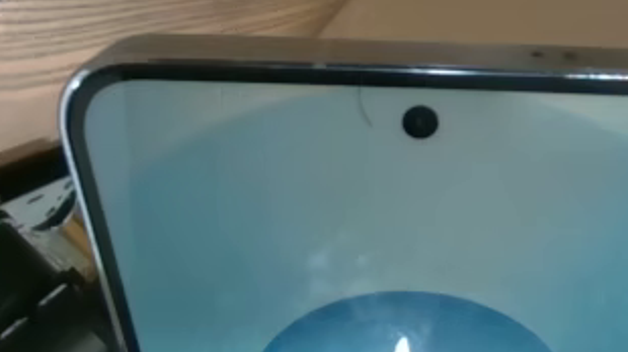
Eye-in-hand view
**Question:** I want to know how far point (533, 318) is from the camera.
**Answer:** around 71 millimeters

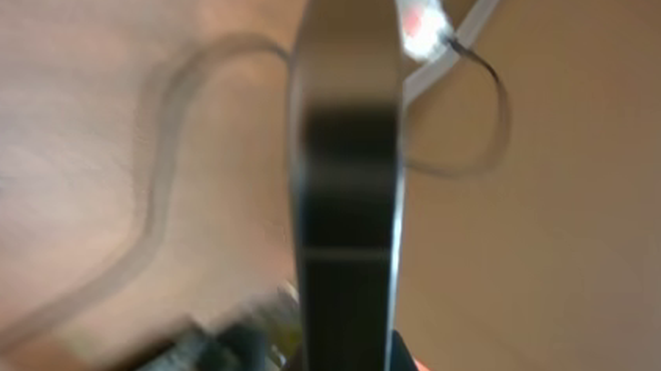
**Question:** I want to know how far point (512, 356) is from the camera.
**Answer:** around 859 millimeters

